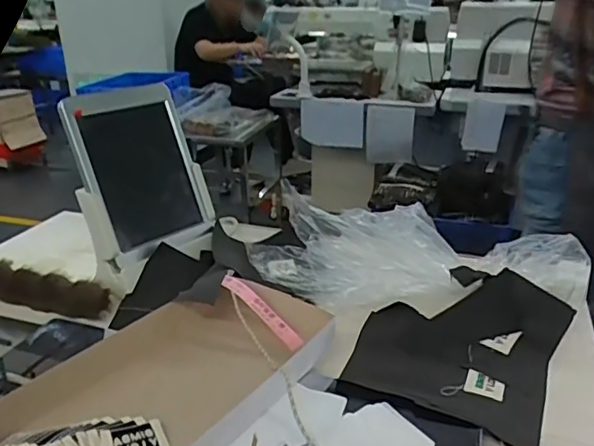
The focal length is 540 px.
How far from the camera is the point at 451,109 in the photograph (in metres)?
2.348

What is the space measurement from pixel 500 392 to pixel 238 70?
8.159 ft

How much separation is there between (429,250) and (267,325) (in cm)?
21.0

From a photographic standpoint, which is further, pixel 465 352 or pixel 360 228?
pixel 360 228

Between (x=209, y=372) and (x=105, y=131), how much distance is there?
30.7 centimetres

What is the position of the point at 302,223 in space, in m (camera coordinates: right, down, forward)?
(0.008, 0.000, 0.715)

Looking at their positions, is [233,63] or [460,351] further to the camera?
[233,63]

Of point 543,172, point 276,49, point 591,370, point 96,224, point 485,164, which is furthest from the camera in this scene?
point 485,164

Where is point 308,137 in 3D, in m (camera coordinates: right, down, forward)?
(0.053, -0.386, 2.473)

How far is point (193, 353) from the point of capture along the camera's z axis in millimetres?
541

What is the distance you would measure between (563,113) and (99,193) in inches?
41.54

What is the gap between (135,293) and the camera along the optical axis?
0.648m

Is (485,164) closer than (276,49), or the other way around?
(276,49)

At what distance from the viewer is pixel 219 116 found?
2307mm

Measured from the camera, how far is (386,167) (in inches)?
96.76

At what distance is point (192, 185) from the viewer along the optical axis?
71.6cm

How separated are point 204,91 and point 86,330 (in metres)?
2.049

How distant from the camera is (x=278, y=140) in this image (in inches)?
109.69

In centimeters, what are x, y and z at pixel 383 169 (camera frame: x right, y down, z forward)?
(39.8, -24.9, 251.0)

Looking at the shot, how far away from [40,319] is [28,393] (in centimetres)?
18.2

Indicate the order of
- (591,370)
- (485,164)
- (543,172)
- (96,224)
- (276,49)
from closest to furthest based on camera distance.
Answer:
(591,370), (96,224), (543,172), (276,49), (485,164)

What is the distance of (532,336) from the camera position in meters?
0.591

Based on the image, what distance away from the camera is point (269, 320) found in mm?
565
